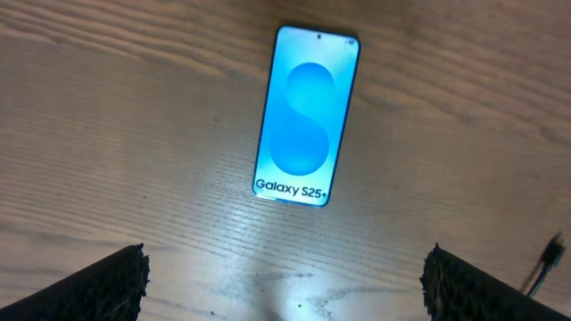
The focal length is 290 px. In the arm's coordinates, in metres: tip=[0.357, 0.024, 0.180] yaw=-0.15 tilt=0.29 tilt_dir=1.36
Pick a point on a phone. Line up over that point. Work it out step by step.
Phone: pixel (316, 53)
Going straight down, the gripper lands at: (283, 165)
Offset right in the image ≈ 0.028 m
Offset up in the image ≈ 0.099 m
Image right, in the arm's axes = (cos(yaw), sin(yaw)) = (cos(-0.15), sin(-0.15)) = (0.989, -0.149)
Image up, in the arm's axes = (-sin(yaw), cos(yaw)) = (0.149, 0.989)
Move = offset right * image right + offset up * image up = 0.028 * (0.989, -0.149) + 0.099 * (0.149, 0.989) = (0.042, 0.094) m
Goal = tip + move = (0.357, 0.024) + (0.042, 0.094) = (0.399, 0.118) m
Distance to move = sqrt(0.042^2 + 0.094^2) = 0.103 m
Lined up before the move (within 0.02 m)? 0.103 >= 0.02, so no
